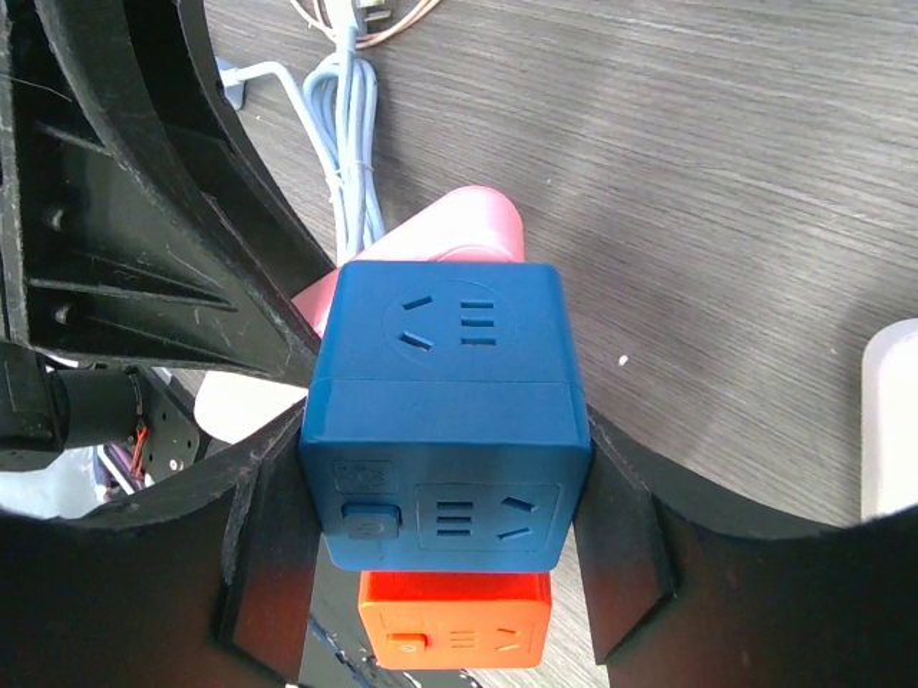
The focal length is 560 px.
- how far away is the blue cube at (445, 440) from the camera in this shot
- Roughly 4.2 inches
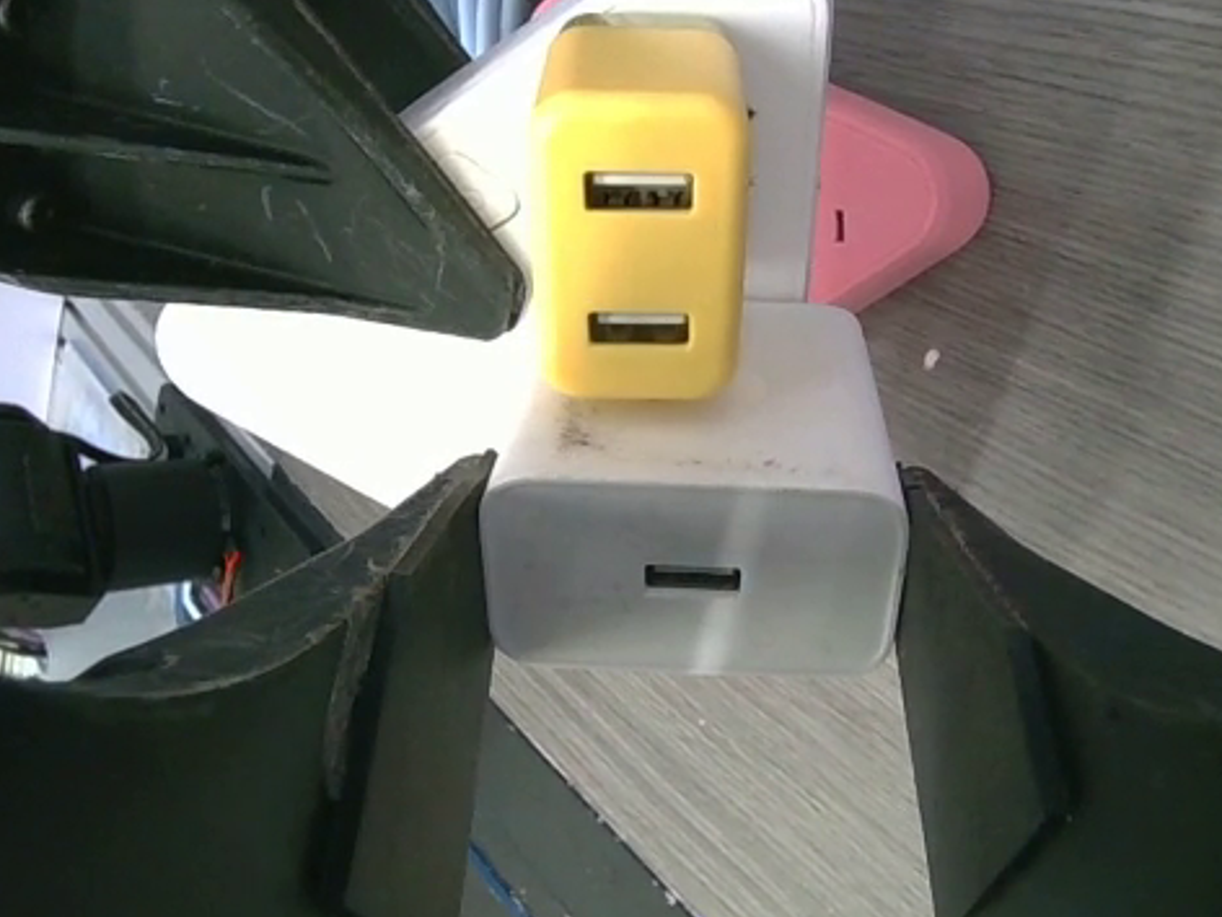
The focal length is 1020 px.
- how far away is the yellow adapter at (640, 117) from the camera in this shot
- Roughly 4.5 inches
